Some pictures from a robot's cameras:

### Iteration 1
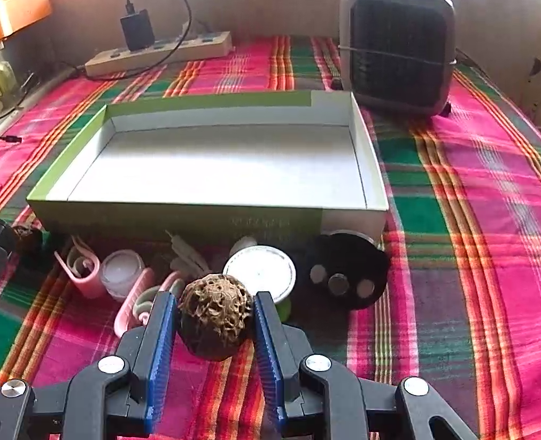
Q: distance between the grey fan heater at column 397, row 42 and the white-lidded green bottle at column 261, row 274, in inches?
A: 10.0 inches
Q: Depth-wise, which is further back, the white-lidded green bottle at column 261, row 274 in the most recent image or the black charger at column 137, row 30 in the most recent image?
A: The black charger

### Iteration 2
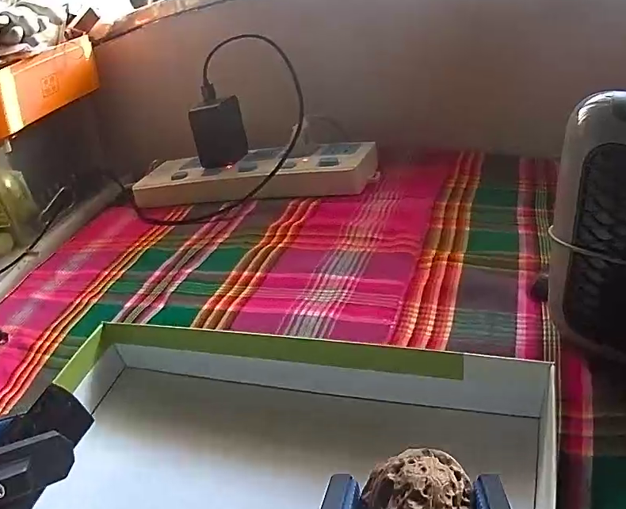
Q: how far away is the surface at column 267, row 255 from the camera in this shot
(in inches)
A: 14.2 inches
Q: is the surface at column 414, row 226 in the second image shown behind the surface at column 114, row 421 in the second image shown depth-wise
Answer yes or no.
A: Yes
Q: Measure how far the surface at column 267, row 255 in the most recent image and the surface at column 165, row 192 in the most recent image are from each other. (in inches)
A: 7.7 inches
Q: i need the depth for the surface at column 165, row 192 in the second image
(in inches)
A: 19.6 inches
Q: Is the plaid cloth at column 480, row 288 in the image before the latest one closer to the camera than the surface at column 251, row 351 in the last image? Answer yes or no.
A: Yes
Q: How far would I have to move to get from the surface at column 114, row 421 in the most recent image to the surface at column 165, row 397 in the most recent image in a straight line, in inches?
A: 1.3 inches
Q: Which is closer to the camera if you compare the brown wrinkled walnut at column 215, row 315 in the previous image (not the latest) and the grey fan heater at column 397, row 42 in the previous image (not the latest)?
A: The brown wrinkled walnut
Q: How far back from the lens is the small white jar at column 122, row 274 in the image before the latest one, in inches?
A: 6.7 inches
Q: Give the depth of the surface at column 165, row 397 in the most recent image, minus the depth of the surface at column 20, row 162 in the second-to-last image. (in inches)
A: -1.8 inches
